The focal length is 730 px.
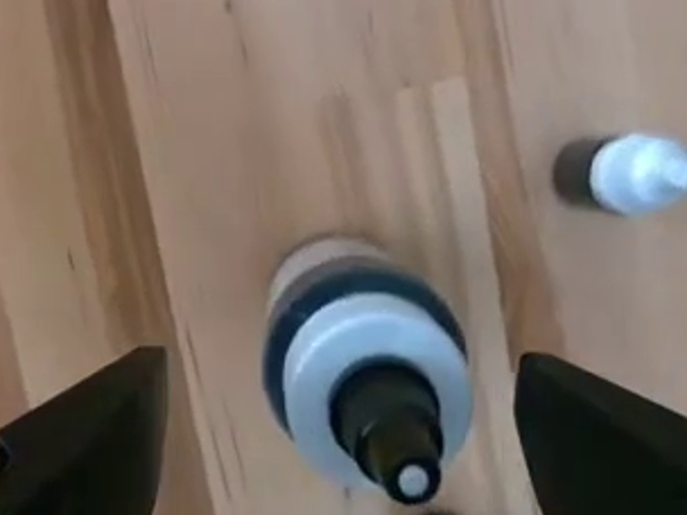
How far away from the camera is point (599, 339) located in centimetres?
21.1

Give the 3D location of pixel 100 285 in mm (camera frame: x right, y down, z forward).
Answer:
(-68, 8, 201)

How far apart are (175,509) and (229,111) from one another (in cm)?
11.5

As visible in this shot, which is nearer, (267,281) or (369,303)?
(369,303)

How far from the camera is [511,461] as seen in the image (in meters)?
0.216

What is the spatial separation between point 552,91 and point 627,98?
0.021 metres

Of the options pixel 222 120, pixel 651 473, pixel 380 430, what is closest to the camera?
pixel 651 473

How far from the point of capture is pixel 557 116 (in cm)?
20.5

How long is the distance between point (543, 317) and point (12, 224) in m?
0.151

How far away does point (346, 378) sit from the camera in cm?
11.2

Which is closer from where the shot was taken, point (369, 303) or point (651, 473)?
point (651, 473)

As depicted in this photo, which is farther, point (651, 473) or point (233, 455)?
point (233, 455)

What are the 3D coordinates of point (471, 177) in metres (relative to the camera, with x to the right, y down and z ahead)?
(0.035, -0.022, 0.205)

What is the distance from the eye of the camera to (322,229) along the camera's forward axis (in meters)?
0.204

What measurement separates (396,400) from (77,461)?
0.050 meters

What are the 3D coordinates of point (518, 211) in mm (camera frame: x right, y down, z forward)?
(48, -13, 208)

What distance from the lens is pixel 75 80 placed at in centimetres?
19.4

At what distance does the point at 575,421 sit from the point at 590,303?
0.125 metres

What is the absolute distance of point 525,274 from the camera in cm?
21.0

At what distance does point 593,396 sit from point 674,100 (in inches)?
5.64

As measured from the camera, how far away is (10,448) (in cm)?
6.9

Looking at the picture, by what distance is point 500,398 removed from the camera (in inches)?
8.31

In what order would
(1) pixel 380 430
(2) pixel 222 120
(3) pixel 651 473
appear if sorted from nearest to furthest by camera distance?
(3) pixel 651 473
(1) pixel 380 430
(2) pixel 222 120
